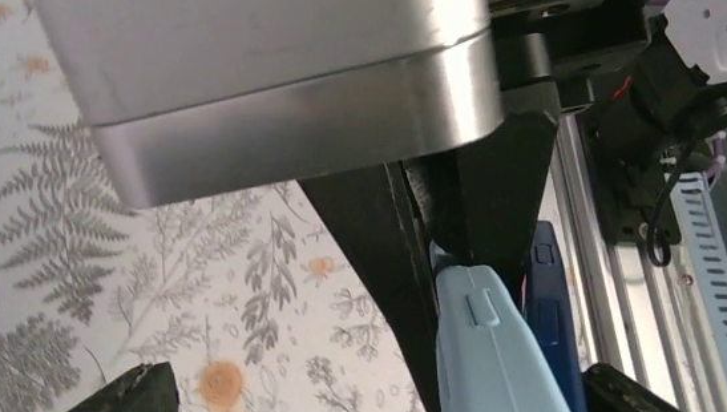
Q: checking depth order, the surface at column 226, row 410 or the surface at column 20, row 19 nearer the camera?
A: The surface at column 226, row 410 is nearer the lens.
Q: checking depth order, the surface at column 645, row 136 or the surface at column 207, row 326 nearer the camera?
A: The surface at column 207, row 326 is nearer the lens.
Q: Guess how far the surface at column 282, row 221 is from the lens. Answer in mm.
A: 431 millimeters or so.
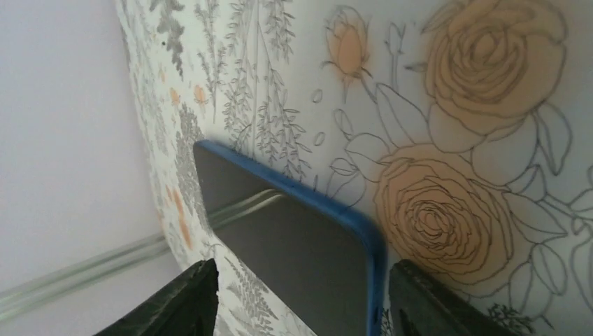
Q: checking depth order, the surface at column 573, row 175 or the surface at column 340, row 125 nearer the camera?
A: The surface at column 573, row 175 is nearer the lens.
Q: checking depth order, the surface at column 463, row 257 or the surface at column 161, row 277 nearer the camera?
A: The surface at column 463, row 257 is nearer the lens.
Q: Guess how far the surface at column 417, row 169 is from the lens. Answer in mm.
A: 81 millimeters or so.
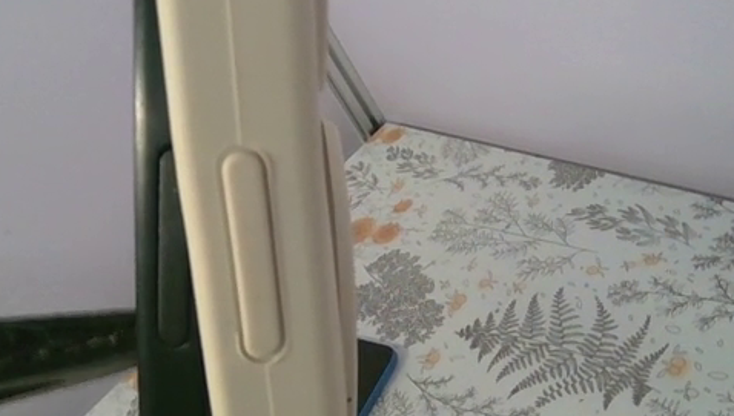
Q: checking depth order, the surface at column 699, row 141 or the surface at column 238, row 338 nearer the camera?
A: The surface at column 238, row 338 is nearer the lens.
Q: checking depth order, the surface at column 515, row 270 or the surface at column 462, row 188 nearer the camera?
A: The surface at column 515, row 270 is nearer the lens.
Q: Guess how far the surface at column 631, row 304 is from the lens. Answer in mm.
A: 477 millimeters or so.
